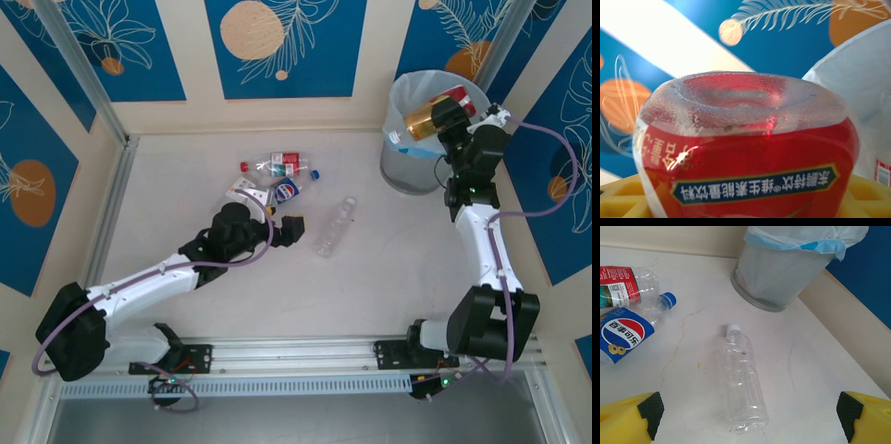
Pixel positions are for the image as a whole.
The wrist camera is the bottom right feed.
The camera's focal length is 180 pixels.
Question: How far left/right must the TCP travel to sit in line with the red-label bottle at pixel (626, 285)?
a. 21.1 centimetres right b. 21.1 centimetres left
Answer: b

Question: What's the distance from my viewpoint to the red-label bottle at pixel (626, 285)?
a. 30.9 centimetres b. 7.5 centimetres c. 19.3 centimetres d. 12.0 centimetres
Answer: a

